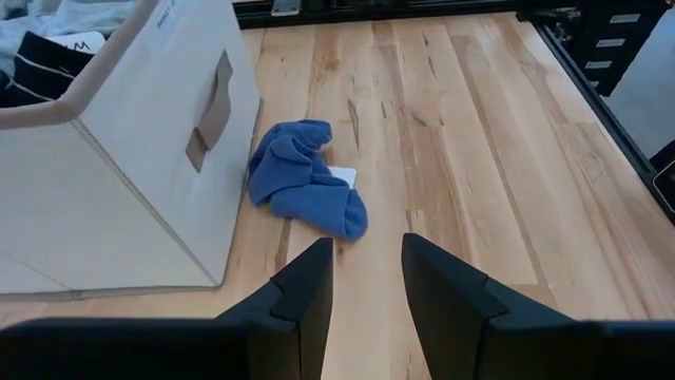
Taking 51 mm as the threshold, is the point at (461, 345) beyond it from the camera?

yes

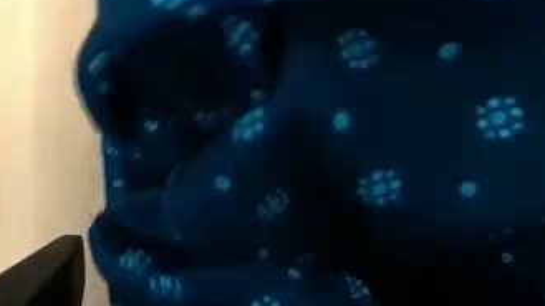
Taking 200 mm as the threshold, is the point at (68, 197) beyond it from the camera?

no

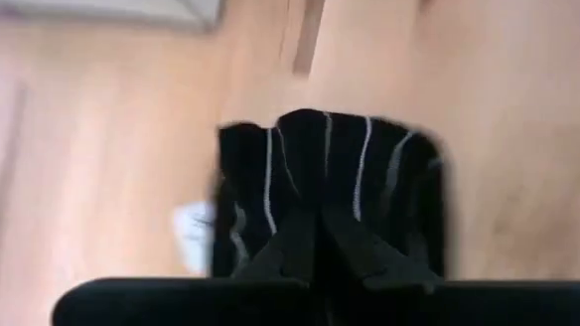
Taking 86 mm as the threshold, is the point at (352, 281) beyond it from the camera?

no

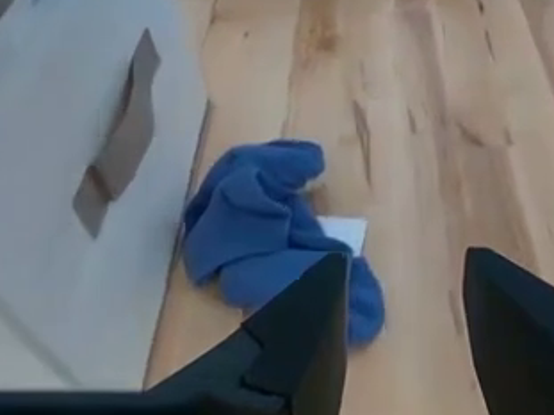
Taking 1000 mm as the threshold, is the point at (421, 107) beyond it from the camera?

no

